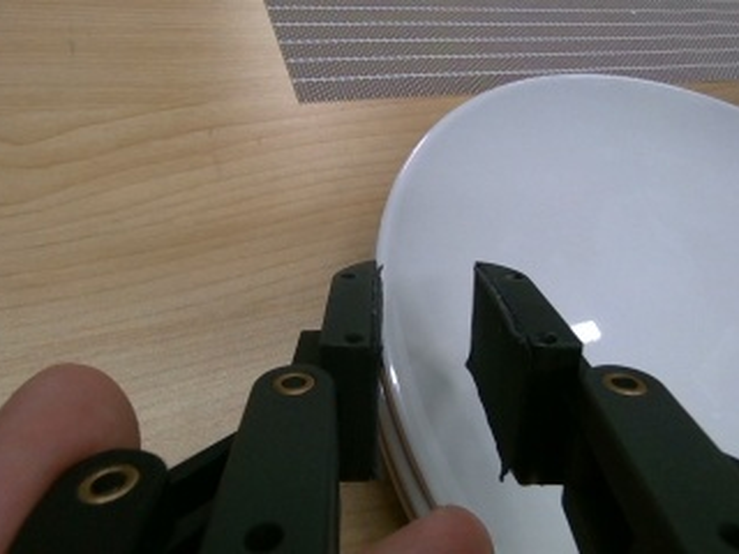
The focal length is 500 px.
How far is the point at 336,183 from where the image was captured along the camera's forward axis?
0.563ft

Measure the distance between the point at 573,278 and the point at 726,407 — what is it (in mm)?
58

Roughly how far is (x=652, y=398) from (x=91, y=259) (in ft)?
0.459

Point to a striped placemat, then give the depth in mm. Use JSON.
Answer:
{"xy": [587, 40], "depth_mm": 253}

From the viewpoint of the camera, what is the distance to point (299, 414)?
63mm

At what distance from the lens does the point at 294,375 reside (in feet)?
0.232

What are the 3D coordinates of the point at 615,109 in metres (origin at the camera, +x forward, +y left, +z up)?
(0.180, -0.090, 0.061)

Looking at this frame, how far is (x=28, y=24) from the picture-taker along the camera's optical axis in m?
0.189

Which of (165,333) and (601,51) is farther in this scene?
(601,51)

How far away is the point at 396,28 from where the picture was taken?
9.01 inches

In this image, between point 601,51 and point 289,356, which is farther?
point 601,51

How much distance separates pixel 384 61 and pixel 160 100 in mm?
92

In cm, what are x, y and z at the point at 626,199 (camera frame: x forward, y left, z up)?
(18.0, -9.4, 2.8)

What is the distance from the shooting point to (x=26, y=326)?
0.422 feet

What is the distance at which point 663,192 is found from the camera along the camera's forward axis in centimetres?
18.3

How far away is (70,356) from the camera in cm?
12.6

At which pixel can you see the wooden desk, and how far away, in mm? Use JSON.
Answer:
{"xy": [100, 171], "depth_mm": 158}

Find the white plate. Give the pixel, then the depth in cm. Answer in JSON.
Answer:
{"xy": [645, 243], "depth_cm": 17.6}

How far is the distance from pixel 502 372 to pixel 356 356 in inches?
1.00

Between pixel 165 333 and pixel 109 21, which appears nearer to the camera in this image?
pixel 165 333
